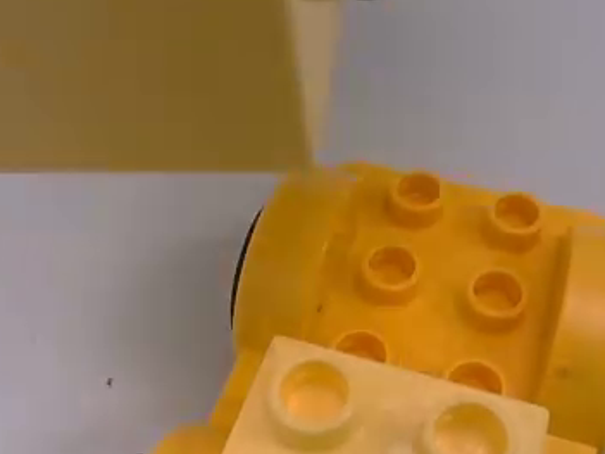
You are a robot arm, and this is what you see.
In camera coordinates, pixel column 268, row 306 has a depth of 92 millimetres.
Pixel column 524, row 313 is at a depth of 88 millimetres.
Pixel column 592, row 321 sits 82 millimetres from the camera.
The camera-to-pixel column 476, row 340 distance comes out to 89 millimetres.
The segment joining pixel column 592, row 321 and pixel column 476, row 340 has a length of 15 millimetres.
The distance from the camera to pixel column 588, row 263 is 87 millimetres.
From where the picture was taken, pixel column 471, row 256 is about 95 millimetres away.
